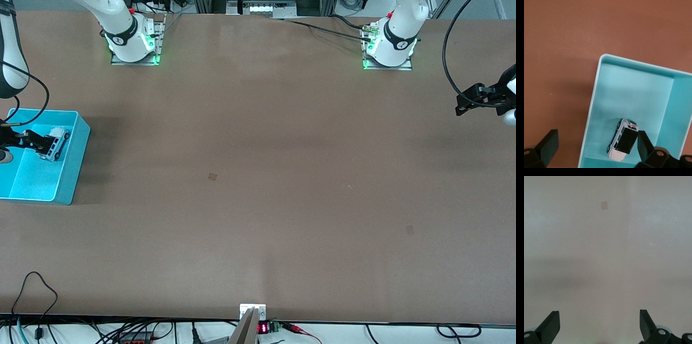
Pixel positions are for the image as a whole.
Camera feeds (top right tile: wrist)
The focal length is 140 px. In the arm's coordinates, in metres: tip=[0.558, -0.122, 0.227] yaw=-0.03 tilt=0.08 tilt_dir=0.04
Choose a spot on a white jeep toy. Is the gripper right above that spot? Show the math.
White jeep toy: at (623, 140)
Going straight down, the gripper lands at: (597, 96)
Gap right in the picture ≈ 0.067 m
Gap up in the picture ≈ -0.109 m
Picture right, in the arm's axes = (cos(yaw), sin(yaw)) = (cos(-0.03), sin(-0.03)) = (1.000, -0.030)
Picture up, in the arm's axes = (-sin(yaw), cos(yaw)) = (0.030, 1.000)
Move = gap right × picture right + gap up × picture up = 0.067 × (1.000, -0.030) + (-0.109) × (0.030, 1.000) = (0.064, -0.111) m
Goal = tip + move = (0.558, -0.122) + (0.064, -0.111) = (0.622, -0.233) m
Distance to move = √(0.064² + (-0.111)²) = 0.128 m
Lined up (within 0.02 m)? 0.128 ≥ 0.02, so no
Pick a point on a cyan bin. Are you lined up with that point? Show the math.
Cyan bin: at (635, 91)
Going straight down, the gripper lands at: (597, 96)
Gap right in the picture ≈ 0.112 m
Gap up in the picture ≈ 0.013 m
Picture right, in the arm's axes = (cos(yaw), sin(yaw)) = (cos(-0.03), sin(-0.03)) = (1.000, -0.030)
Picture up, in the arm's axes = (-sin(yaw), cos(yaw)) = (0.030, 1.000)
Move = gap right × picture right + gap up × picture up = 0.112 × (1.000, -0.030) + 0.013 × (0.030, 1.000) = (0.112, 0.010) m
Goal = tip + move = (0.558, -0.122) + (0.112, 0.010) = (0.670, -0.112) m
Distance to move = √(0.112² + 0.010²) = 0.112 m
Lined up (within 0.02 m)? 0.112 ≥ 0.02, so no
